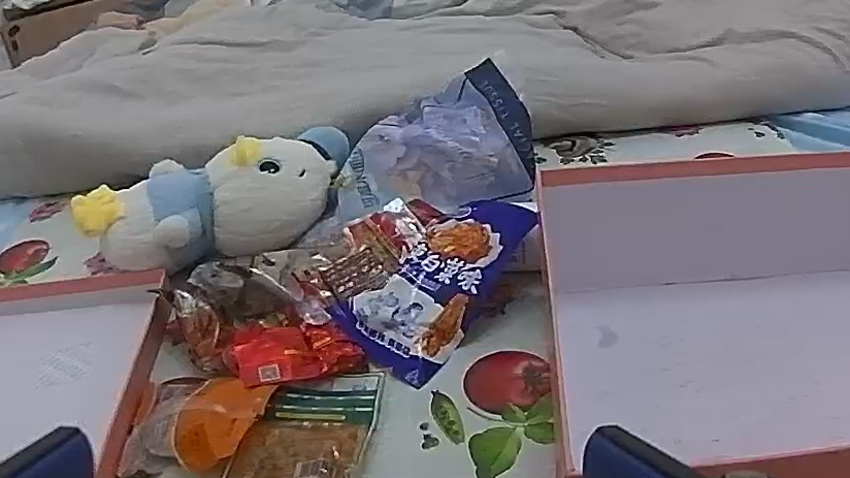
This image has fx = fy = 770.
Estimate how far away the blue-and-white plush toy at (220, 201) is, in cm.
74.0
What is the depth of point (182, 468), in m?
0.53
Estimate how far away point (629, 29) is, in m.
0.93
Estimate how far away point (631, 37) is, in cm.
92.7
